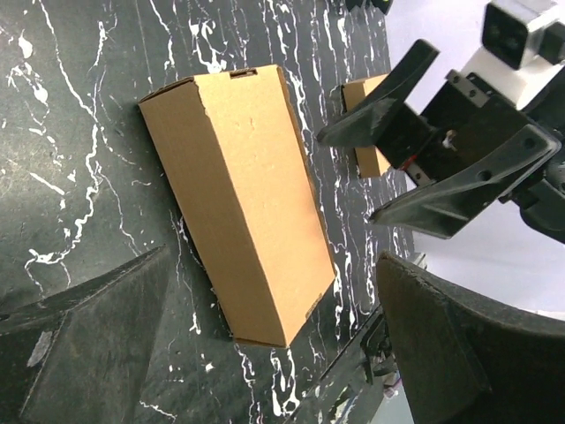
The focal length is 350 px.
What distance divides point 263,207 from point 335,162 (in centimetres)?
24.3

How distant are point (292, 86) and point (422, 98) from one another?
46.4 cm

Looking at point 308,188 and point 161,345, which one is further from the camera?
point 308,188

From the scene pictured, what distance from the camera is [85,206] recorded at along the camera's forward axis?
7.21 inches

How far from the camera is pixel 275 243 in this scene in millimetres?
231

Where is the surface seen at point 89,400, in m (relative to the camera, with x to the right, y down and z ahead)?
(-0.047, 0.046, 0.085)

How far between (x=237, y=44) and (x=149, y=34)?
0.310 feet

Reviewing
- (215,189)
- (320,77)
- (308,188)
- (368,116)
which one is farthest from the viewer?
(320,77)

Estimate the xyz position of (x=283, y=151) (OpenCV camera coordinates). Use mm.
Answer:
(5, -45, 248)

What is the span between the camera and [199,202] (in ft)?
0.72

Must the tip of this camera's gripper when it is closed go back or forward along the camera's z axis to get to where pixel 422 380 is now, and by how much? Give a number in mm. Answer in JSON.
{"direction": "back", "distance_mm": 48}

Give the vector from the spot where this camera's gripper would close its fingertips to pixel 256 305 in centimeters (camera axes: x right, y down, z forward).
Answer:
(-1.1, 4.2, 8.4)

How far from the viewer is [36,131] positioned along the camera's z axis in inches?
6.56

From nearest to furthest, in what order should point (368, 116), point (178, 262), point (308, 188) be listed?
point (178, 262) < point (308, 188) < point (368, 116)

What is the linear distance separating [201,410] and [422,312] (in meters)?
0.20

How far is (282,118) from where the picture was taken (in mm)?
250

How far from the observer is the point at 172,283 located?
8.87 inches

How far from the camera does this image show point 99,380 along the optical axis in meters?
0.09

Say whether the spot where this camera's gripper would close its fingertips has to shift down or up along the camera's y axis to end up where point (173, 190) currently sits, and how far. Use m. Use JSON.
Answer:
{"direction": "up", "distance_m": 0.035}

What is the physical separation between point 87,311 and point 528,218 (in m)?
0.38

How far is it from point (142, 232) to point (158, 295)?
8.6 centimetres

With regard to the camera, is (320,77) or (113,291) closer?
(113,291)

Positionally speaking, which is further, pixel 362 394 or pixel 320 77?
pixel 362 394

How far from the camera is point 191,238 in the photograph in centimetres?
24.1

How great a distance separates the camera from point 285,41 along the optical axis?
1.198ft

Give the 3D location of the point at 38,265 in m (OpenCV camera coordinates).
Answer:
(-0.113, 0.024, 0.163)

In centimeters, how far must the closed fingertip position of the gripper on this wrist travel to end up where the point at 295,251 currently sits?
10.2
